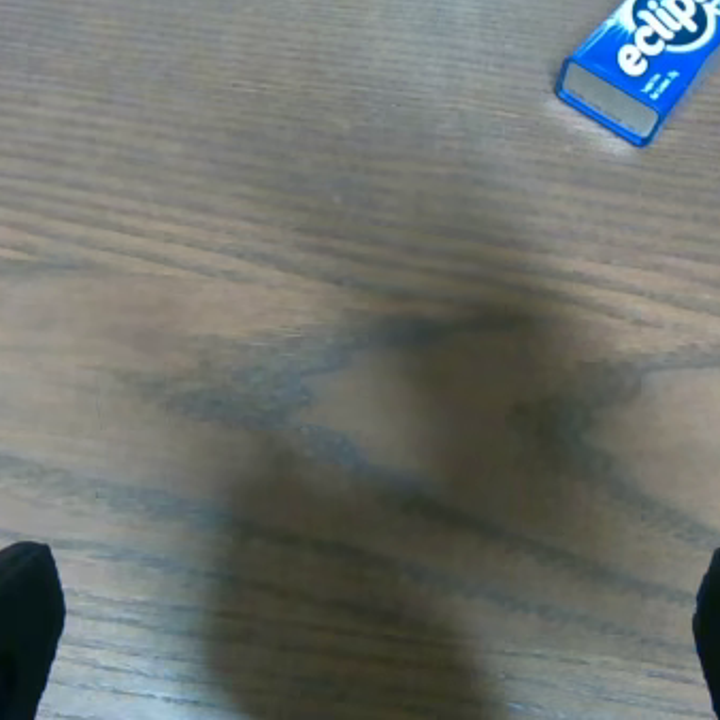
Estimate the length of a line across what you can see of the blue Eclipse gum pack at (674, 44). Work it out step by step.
Actual span: about 3.4 cm
Opposite edges: (624, 5), (702, 67)
Span in pixels = sqrt((702 - 624)^2 + (67 - 5)^2) = 100 px
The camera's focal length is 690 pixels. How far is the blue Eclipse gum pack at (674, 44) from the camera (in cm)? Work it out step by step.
Distance from the camera = focal length * actual span / span in pixels = 690 * 3.4 / 100 = 23.5 cm
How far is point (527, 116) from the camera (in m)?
0.246
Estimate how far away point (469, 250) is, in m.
0.226
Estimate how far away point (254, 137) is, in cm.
24.3
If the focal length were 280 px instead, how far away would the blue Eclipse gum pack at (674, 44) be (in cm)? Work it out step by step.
Distance from the camera = focal length * actual span / span in pixels = 280 * 3.4 / 100 = 9.5 cm
